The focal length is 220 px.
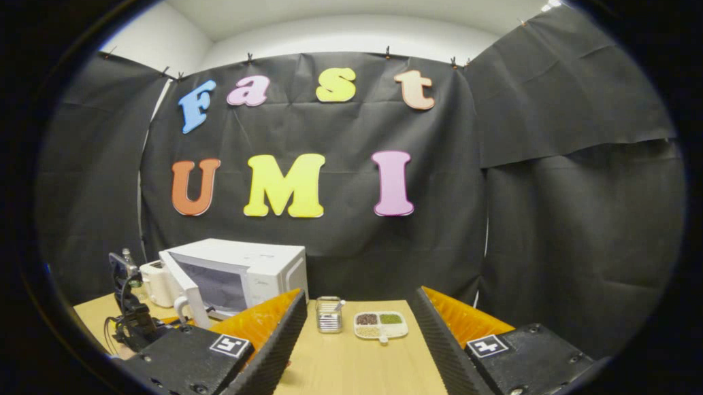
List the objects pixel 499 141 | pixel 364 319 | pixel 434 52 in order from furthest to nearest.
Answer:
pixel 434 52, pixel 499 141, pixel 364 319

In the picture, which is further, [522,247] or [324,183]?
[324,183]

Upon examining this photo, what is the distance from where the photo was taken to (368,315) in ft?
2.08

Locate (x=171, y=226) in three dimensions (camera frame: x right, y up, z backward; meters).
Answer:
(-0.888, -0.149, -0.796)

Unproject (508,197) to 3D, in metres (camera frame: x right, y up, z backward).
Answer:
(0.641, 0.008, -0.723)

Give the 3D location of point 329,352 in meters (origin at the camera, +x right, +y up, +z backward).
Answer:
(-0.059, -0.456, -0.430)

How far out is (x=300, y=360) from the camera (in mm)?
382

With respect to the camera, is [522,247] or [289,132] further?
[289,132]

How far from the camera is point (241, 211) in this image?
0.89m

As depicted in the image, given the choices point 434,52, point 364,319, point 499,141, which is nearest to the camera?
point 364,319

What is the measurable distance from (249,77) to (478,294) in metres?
1.75

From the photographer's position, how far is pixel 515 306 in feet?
1.85

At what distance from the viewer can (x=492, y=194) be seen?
2.719ft

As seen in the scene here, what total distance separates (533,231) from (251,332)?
0.87m

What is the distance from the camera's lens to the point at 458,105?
93.8 centimetres

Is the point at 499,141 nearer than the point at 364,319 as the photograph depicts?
No

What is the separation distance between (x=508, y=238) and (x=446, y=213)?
1.002 ft

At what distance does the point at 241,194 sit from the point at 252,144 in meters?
0.27

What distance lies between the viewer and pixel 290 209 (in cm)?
90.1

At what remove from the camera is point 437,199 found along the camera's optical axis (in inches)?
35.26

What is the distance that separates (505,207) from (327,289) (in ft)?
2.82

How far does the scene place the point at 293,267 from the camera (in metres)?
0.61

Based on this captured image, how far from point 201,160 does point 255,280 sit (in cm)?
78.6
